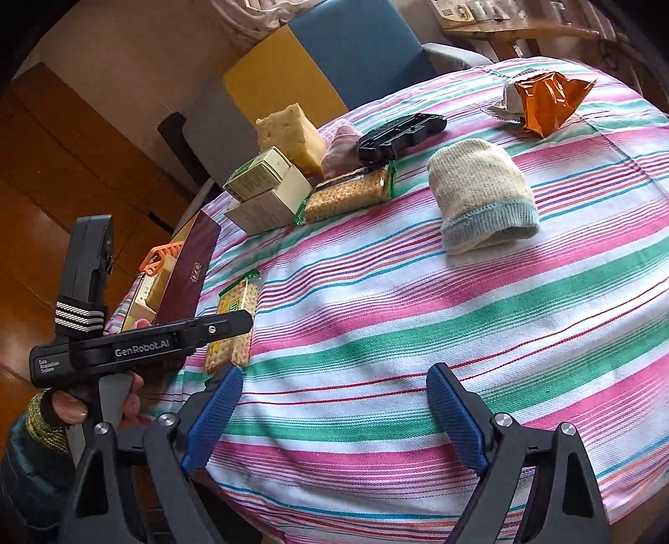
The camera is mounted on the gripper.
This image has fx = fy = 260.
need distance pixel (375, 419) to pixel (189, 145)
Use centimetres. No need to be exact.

around 139 cm

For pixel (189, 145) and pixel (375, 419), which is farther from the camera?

pixel (189, 145)

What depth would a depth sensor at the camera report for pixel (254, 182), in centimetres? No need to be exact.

around 23 cm

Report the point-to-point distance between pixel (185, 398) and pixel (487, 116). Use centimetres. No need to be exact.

around 43 cm

